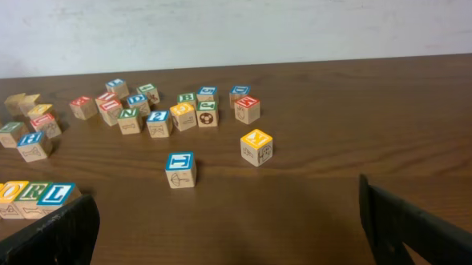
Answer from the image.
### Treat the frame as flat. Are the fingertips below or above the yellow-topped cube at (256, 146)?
below

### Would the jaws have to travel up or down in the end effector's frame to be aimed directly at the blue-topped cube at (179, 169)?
down

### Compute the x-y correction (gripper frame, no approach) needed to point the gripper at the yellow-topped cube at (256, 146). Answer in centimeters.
right: 3.9 / down: 9.1

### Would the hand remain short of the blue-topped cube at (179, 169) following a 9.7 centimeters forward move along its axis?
yes

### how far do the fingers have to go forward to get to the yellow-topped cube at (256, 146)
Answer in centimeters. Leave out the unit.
20.3

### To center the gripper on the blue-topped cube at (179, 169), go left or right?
left

